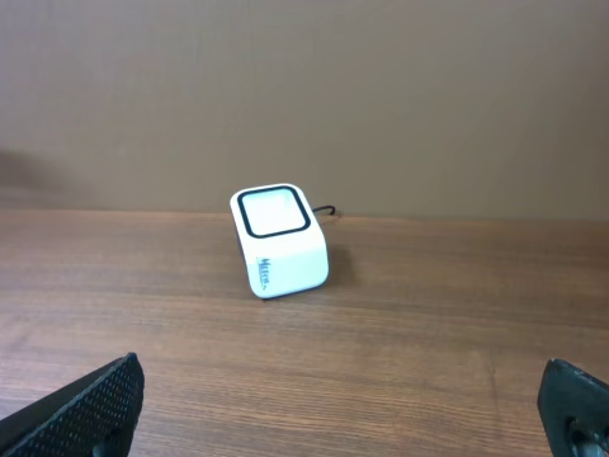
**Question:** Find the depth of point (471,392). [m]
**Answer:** 0.315 m

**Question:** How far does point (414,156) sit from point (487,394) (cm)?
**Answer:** 35.1 cm

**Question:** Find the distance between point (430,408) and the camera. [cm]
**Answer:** 30.6 cm

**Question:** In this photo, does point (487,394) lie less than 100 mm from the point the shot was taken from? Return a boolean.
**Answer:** false

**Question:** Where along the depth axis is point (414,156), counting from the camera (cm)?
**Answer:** 57.4 cm

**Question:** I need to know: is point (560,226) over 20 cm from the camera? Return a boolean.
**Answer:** true

